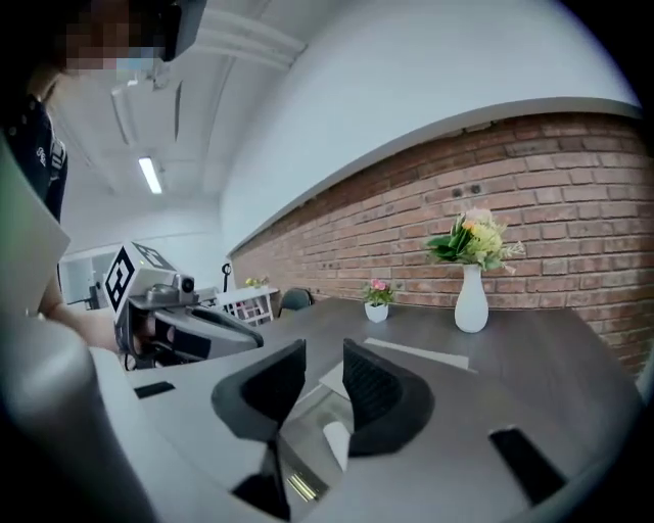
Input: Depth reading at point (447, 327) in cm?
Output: Around 40.5 cm.
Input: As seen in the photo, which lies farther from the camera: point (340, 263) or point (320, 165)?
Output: Point (340, 263).
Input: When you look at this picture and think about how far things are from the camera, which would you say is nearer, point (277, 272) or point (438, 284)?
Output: Point (438, 284).
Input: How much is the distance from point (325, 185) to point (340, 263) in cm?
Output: Around 45.1 cm.
